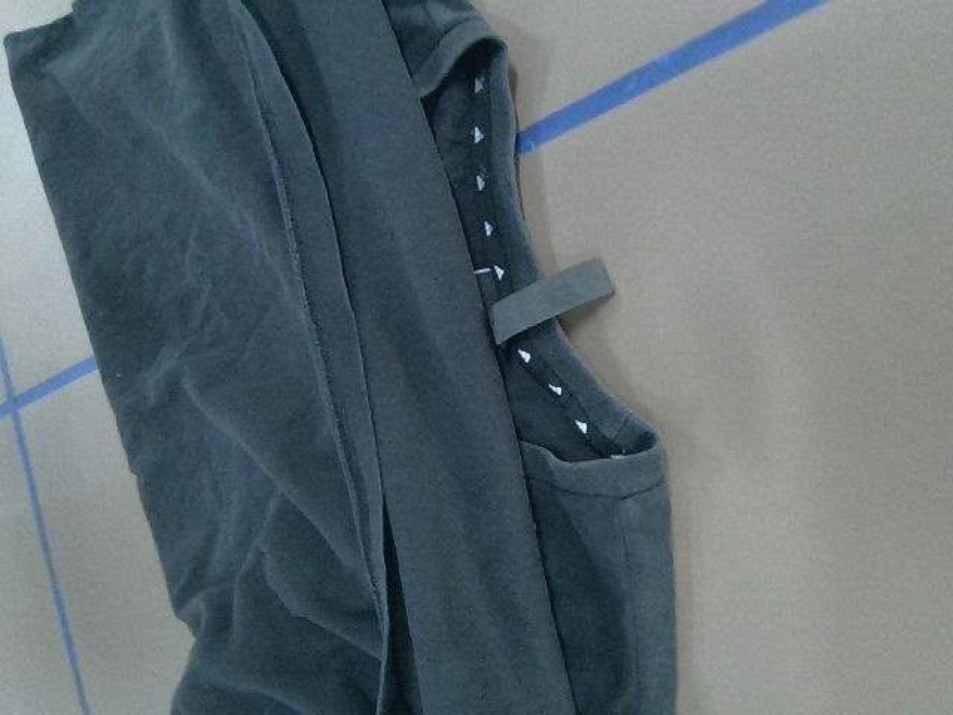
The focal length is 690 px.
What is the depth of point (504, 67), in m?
0.287
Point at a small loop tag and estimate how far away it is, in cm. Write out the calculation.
Position in the image: (581, 283)
Edges: (492, 323), (606, 272)
Apparent size = √((606 − 492)² + (323 − 272)²) = 125 px
True size ≈ 5.3 cm
Distance = focal length × true size ÷ apparent size = 690 × 5.3 ÷ 125 = 29.3 cm
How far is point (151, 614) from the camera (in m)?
0.454
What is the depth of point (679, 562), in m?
0.272
